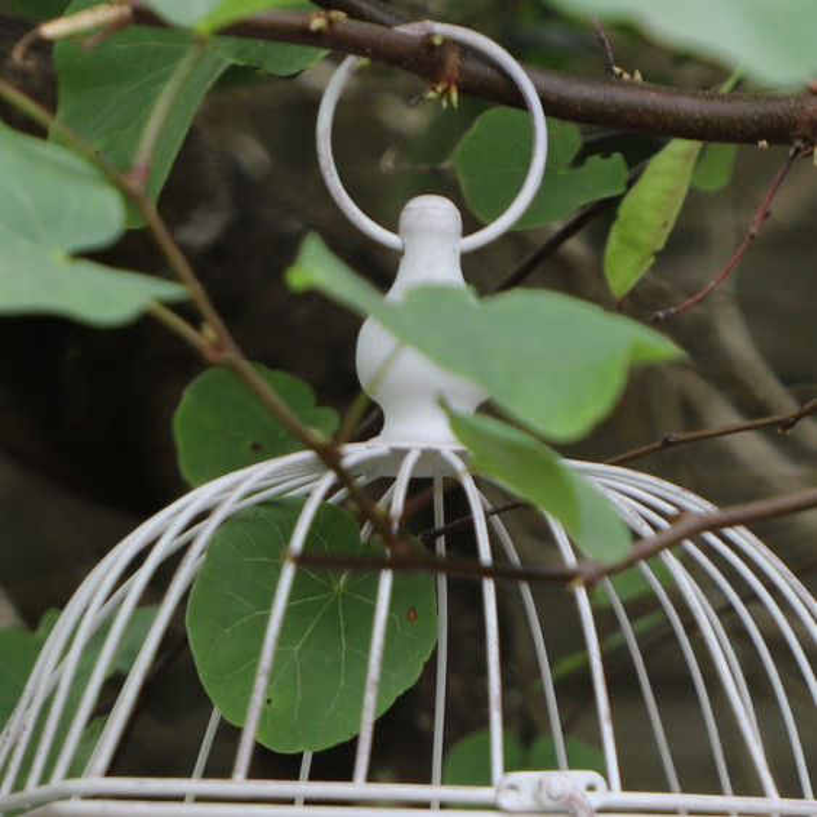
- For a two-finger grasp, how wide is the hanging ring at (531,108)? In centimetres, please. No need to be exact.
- 6 centimetres
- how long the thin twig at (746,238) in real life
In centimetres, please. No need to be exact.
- 6 centimetres
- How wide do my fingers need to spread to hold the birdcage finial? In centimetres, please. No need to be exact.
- 3 centimetres
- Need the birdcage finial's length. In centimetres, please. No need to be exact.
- 6 centimetres
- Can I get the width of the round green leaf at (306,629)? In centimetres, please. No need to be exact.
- 6 centimetres
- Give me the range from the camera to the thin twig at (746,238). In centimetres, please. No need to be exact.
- 48 centimetres
